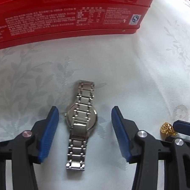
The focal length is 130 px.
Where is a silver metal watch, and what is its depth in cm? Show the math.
Pixel: (81, 125)
Edges: (67, 125), (95, 125)
Apparent span = 95 − 67 = 28 px
True span ≈ 2.7 cm
Distance = focal length × true span / apparent span = 130 × 2.7 / 28 = 12.5 cm
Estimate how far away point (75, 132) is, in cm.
11.2
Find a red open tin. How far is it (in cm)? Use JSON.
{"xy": [63, 23], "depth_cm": 14.5}
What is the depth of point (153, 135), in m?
0.122
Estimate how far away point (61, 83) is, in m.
0.138
